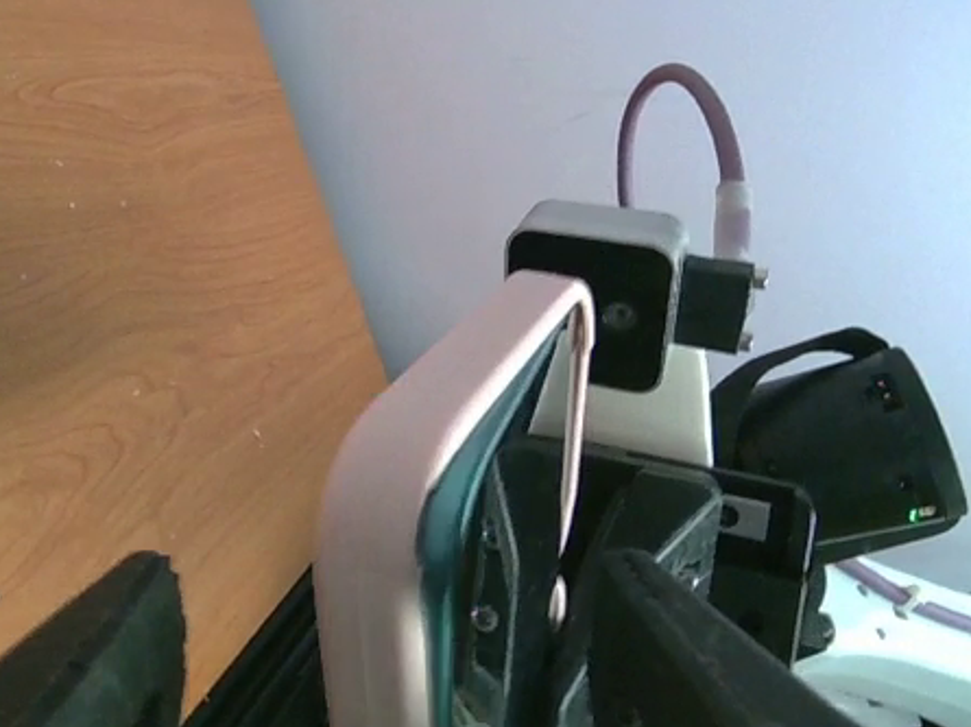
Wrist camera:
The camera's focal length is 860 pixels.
For the fingers to point right at the phone, the wrist-cam view says move up.
